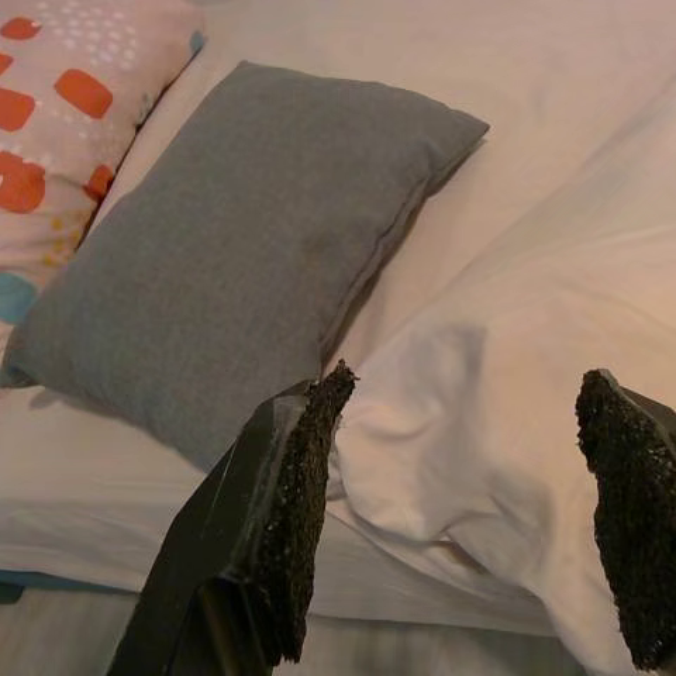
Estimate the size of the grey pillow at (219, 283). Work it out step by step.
Physical size ≈ 36.2 cm
Edges: (121, 413), (371, 83)
Size in pixels = sqrt((371 - 121)^2 + (413 - 83)^2) = 414 px
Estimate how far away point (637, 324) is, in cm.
26.0
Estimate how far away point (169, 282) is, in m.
0.41
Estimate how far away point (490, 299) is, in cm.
29.3
